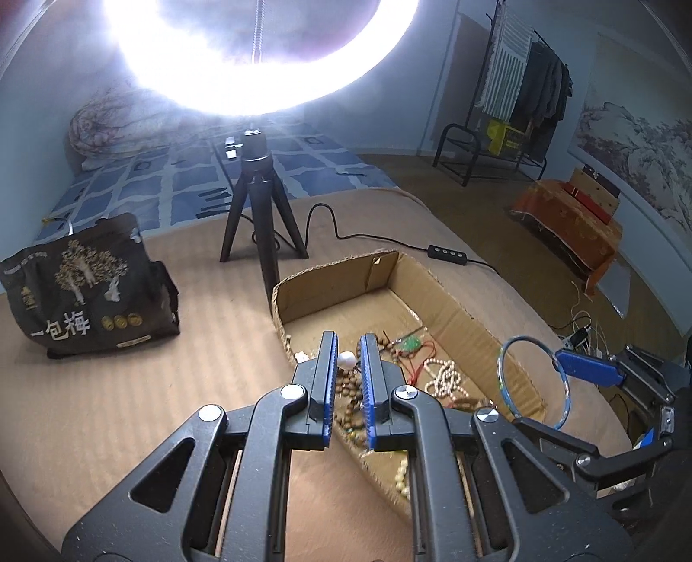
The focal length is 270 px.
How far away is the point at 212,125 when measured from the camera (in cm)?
76.4

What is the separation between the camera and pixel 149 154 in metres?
0.639

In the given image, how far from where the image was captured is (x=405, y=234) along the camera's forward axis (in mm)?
459

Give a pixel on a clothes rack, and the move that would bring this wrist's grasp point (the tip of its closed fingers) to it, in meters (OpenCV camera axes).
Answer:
(519,109), offset (1.409, -1.368, 1.391)

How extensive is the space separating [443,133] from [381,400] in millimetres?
1962

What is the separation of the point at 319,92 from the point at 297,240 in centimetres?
19.8

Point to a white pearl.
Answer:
(348, 360)

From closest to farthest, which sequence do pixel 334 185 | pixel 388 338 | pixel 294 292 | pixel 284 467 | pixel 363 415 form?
pixel 284 467
pixel 363 415
pixel 294 292
pixel 388 338
pixel 334 185

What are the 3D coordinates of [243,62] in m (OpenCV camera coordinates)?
(-0.083, -0.169, 0.152)

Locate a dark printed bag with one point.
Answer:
(86, 289)

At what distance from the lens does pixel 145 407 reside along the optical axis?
0.180 meters

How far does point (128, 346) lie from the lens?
0.698 feet

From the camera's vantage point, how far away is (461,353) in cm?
27.0

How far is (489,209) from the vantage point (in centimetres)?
144.4

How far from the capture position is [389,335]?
28.9 cm

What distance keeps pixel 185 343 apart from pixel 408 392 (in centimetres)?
26.2

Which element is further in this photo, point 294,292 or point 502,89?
point 502,89

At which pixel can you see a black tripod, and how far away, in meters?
(259, 216), 0.249 meters

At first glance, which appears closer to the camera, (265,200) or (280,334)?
(280,334)

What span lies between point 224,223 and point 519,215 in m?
1.637

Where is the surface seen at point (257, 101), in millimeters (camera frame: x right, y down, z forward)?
(-75, -143, 180)
